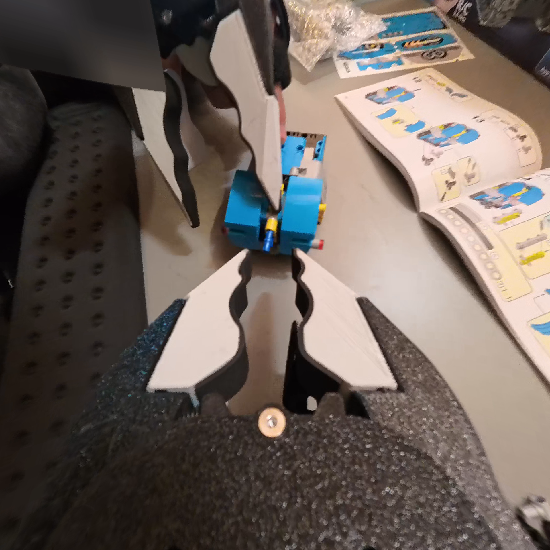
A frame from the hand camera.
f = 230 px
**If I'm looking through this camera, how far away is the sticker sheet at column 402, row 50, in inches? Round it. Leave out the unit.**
12

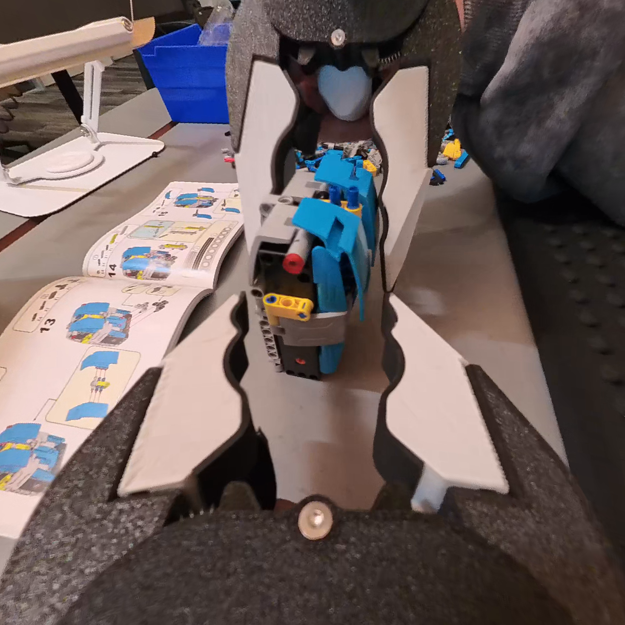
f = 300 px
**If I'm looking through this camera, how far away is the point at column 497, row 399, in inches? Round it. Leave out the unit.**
3

